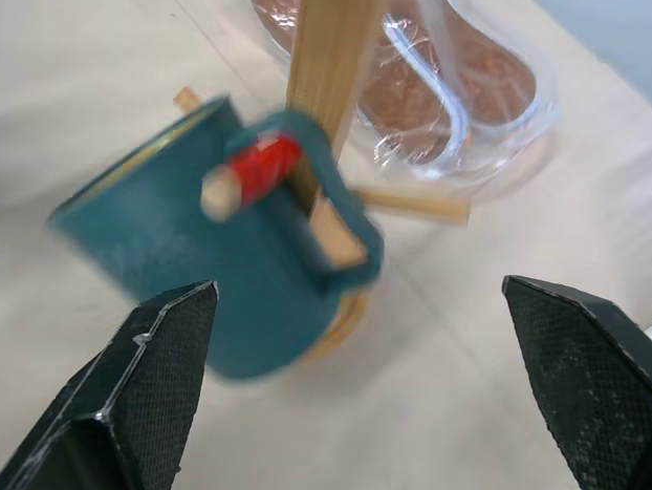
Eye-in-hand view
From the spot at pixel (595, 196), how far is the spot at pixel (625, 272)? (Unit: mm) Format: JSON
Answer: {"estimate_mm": 77}
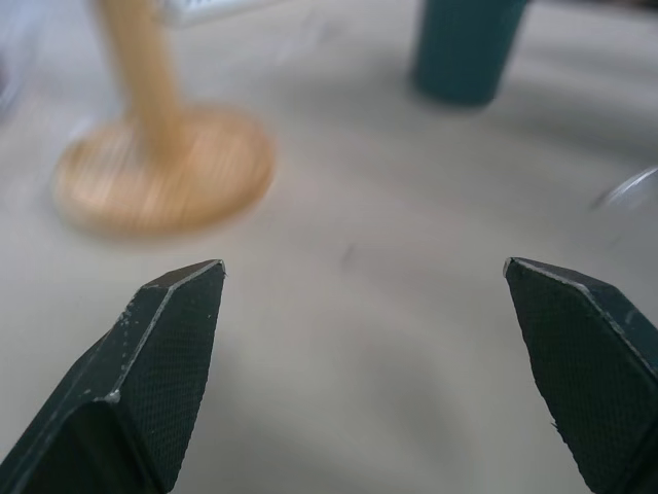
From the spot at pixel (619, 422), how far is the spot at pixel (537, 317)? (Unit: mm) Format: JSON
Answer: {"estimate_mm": 27}
